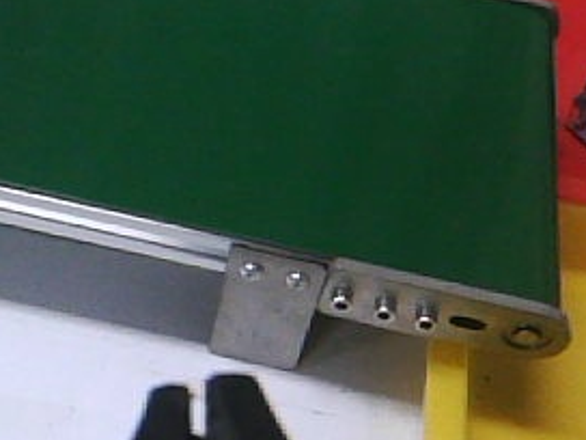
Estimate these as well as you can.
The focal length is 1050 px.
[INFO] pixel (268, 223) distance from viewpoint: 35.4 cm.
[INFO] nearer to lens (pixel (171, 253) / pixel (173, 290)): Pixel (171, 253).
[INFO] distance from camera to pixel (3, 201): 34.9 cm.
